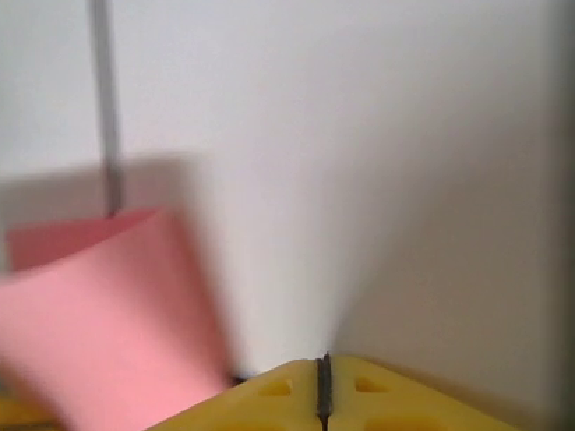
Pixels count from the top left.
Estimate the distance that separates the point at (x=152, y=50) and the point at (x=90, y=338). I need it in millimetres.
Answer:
70 millimetres
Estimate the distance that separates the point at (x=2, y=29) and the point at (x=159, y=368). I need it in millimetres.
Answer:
102 millimetres
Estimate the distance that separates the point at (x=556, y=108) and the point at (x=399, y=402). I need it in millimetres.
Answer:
43 millimetres
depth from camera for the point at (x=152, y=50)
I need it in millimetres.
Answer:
113 millimetres
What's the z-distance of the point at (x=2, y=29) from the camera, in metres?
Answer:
0.152 metres
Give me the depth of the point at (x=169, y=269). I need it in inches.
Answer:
4.7 inches
